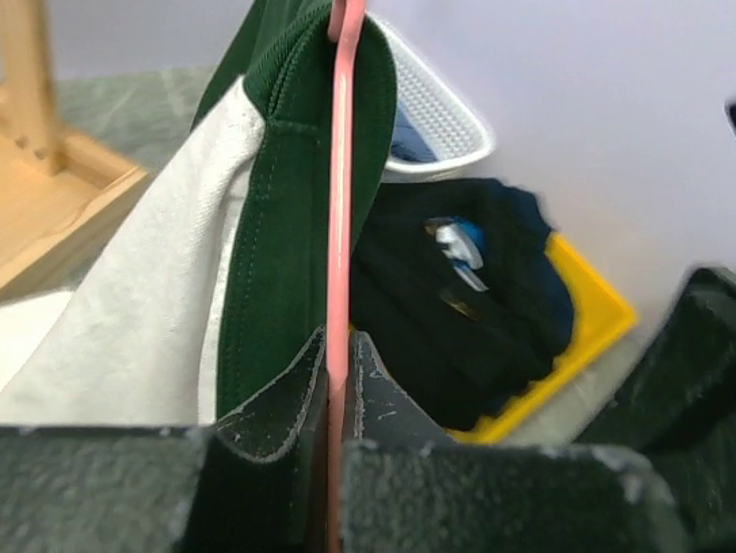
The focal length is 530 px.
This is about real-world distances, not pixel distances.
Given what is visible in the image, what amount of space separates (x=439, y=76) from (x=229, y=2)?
13.09 inches

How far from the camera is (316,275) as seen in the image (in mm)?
163

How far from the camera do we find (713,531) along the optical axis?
0.380 ft

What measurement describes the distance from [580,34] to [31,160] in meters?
0.659

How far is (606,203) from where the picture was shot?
0.715m

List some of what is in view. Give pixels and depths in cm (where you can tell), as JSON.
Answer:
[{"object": "yellow tray", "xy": [588, 321], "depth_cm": 68.6}, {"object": "pink wire hanger", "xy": [342, 208]}]

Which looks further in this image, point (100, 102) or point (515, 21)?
point (515, 21)

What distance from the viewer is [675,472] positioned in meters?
0.123

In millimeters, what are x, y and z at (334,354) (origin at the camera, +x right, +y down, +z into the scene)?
(-7, 17, 116)

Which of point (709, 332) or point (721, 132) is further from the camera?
point (721, 132)

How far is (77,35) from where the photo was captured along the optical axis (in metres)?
0.646

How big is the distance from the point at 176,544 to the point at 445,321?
18.91 inches

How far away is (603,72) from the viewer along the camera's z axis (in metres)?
0.661

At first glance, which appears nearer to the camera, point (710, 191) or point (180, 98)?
point (710, 191)

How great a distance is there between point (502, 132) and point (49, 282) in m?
0.625

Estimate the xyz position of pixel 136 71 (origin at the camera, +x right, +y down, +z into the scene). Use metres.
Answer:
(-0.317, -0.280, 0.720)

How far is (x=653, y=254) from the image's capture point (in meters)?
0.691

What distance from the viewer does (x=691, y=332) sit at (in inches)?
5.02
